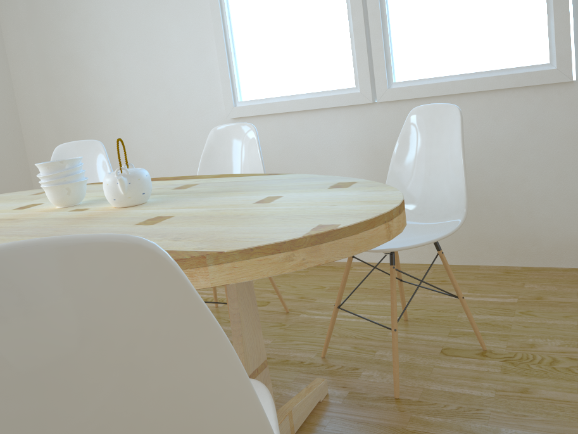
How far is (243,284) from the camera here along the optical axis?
1546 mm

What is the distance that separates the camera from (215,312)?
2.79 metres

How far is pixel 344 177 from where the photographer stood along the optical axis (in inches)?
69.1

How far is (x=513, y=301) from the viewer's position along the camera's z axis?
2446mm

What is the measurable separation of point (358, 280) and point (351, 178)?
4.34 feet

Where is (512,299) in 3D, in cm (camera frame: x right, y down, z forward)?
(98, 36, 247)

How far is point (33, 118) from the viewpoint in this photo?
4172mm

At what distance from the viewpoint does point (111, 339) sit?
2.00 ft

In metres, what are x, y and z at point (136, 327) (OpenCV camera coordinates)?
(-0.16, 0.12, 0.61)

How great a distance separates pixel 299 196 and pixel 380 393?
0.77 meters

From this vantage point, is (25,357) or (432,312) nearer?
(25,357)

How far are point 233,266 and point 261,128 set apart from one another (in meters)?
2.30

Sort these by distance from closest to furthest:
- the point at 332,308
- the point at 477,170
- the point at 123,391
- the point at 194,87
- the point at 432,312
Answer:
the point at 123,391 → the point at 432,312 → the point at 332,308 → the point at 477,170 → the point at 194,87

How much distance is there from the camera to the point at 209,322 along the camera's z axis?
641 millimetres

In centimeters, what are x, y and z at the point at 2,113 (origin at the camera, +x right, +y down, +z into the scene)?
(-210, -76, 412)

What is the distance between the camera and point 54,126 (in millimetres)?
4091

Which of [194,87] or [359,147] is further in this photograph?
[194,87]

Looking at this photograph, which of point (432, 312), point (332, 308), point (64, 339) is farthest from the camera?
point (332, 308)

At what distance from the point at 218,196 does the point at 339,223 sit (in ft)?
2.05

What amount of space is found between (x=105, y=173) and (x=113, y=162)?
3.59 ft

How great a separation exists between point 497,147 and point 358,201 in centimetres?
163

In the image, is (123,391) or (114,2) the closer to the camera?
(123,391)

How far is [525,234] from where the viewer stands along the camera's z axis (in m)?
2.78
